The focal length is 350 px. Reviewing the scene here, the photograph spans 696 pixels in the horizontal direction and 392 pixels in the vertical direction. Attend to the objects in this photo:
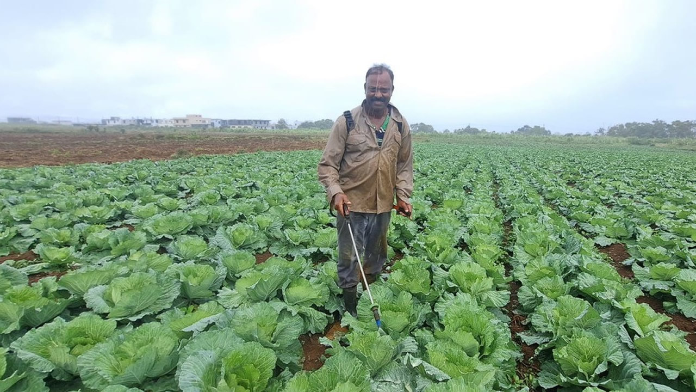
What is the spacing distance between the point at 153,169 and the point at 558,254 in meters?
11.7

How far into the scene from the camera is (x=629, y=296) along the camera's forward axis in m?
2.90

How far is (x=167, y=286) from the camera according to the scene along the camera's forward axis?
2773mm

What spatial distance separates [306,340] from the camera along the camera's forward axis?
2805 millimetres

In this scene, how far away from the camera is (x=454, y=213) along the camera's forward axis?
6355mm

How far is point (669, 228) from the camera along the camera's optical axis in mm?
5863

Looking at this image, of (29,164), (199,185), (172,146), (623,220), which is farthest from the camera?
(172,146)

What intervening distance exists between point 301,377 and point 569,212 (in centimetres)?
752

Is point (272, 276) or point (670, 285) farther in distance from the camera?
point (670, 285)

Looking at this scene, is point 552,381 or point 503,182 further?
point 503,182

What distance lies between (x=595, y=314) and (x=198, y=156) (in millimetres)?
18595

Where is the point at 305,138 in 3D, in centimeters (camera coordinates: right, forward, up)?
(-532, 4416, 725)

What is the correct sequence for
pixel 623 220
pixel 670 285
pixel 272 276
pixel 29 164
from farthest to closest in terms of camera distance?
pixel 29 164 → pixel 623 220 → pixel 670 285 → pixel 272 276

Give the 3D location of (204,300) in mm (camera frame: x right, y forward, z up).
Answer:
(-1260, 3074, -916)

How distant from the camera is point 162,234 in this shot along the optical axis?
4441 millimetres

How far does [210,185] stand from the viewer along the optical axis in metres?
8.30

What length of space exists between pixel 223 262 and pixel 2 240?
10.9 feet

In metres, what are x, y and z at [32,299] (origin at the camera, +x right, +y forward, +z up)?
(-2.23, 2.46, -0.73)

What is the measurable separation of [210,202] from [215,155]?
12.9 metres

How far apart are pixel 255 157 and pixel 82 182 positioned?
1015 cm

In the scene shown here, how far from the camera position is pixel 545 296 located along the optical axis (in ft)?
9.75

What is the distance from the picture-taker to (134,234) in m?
3.99
